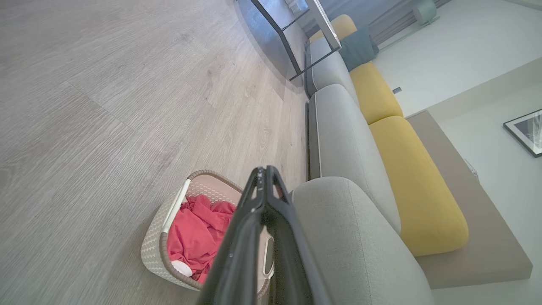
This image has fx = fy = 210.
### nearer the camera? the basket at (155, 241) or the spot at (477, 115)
The basket at (155, 241), by the look of it.

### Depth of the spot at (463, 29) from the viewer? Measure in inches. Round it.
About 102 inches from the camera.

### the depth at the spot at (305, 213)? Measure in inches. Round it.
Maybe 28 inches.

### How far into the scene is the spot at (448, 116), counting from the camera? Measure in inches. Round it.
It's 88 inches away.

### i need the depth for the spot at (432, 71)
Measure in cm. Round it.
It's roughly 248 centimeters from the lens.

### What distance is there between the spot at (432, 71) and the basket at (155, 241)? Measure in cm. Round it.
Around 325 centimeters.

